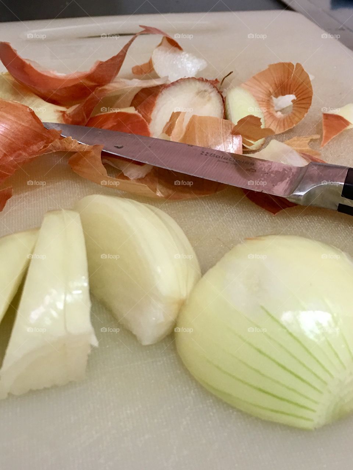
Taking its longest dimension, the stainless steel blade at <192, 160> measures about 5.7 inches.
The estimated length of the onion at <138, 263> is 2.9 inches.
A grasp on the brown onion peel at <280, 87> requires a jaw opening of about 1.7 inches.
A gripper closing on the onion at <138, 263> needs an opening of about 2.0 inches.
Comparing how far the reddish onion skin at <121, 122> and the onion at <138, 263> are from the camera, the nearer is the onion.
